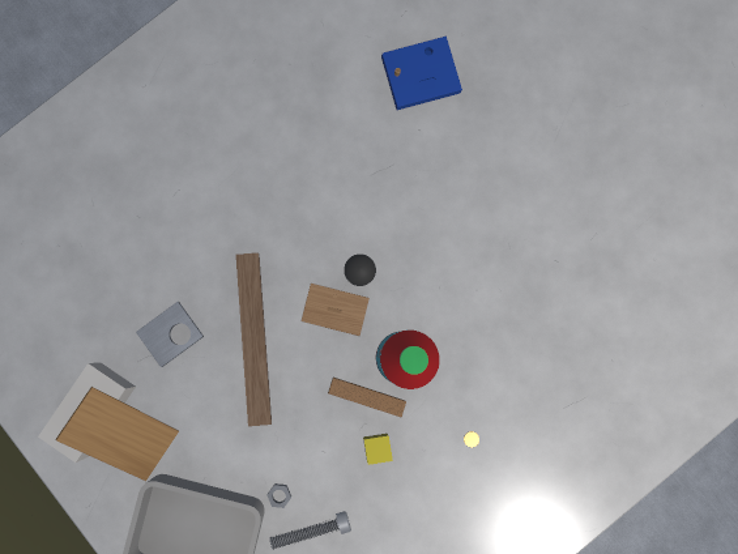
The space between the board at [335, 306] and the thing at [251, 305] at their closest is 5 cm.
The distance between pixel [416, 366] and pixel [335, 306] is 18 cm.
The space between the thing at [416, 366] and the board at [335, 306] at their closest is 3 cm.
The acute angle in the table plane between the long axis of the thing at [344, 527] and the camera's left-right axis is 16°.
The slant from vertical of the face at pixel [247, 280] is 90°.
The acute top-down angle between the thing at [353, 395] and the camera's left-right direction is 18°.
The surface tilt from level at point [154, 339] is 0°.
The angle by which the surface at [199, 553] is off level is 0°.
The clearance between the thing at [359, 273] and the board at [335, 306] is 1 cm.
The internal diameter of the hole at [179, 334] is 3 cm.
